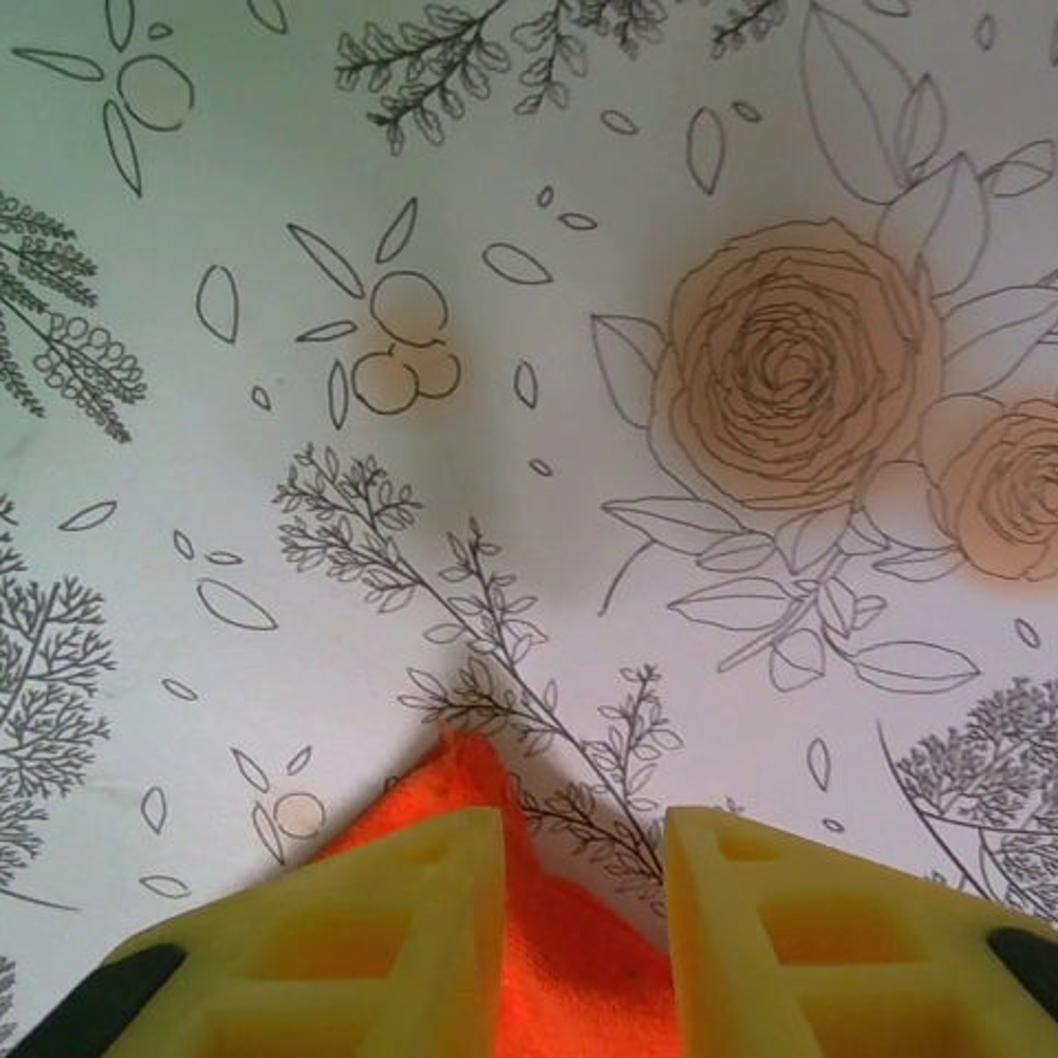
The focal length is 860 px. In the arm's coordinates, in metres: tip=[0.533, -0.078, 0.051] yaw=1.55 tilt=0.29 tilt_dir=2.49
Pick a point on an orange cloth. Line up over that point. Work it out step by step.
Orange cloth: pixel (589, 992)
Going straight down, the gripper lands at: (546, 724)
Gap right in the image ≈ 0.005 m
Gap up in the image ≈ -0.043 m
Image right, in the arm's axes = (cos(yaw), sin(yaw)) = (cos(1.55), sin(1.55)) = (0.021, 1.000)
Image up, in the arm's axes = (-sin(yaw), cos(yaw)) = (-1.000, 0.021)
Move = gap right · image right + gap up · image up = 0.005 · (0.021, 1.000) + (-0.043) · (-1.000, 0.021) = (0.043, 0.004) m
Target = tip + move = (0.533, -0.078) + (0.043, 0.004) = (0.576, -0.074) m
Distance to move = √(0.043² + 0.004²) = 0.043 m
Lined up before the move (within 0.02 m)? 0.043 ≥ 0.02, so no
